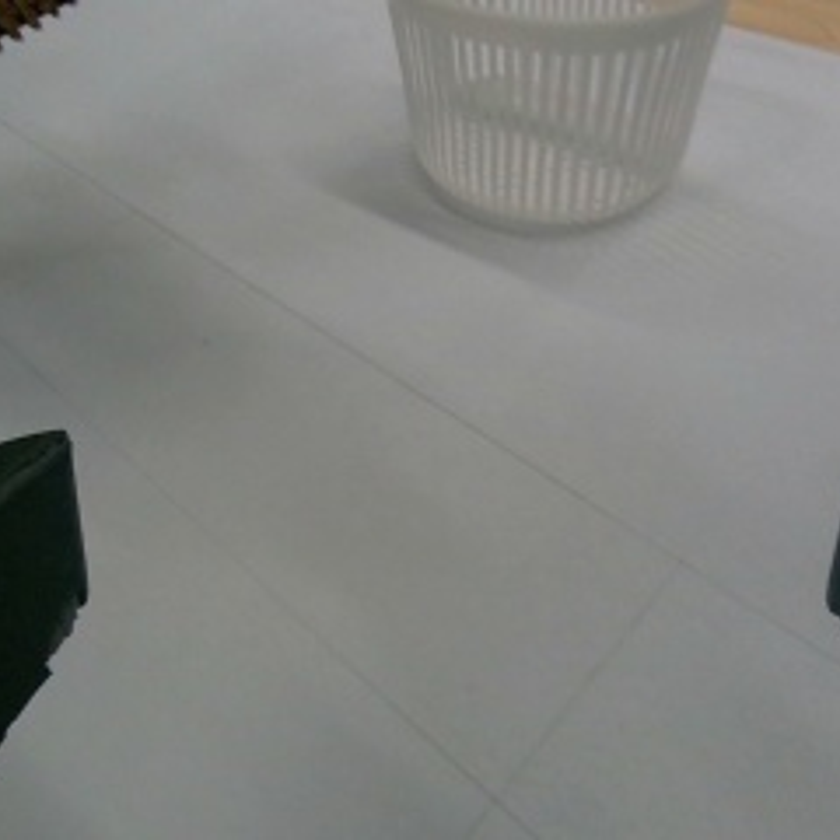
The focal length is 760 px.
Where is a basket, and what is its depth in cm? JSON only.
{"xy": [554, 106], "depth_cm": 28.5}
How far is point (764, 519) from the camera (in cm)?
24.3
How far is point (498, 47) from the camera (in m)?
0.272
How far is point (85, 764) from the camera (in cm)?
22.3
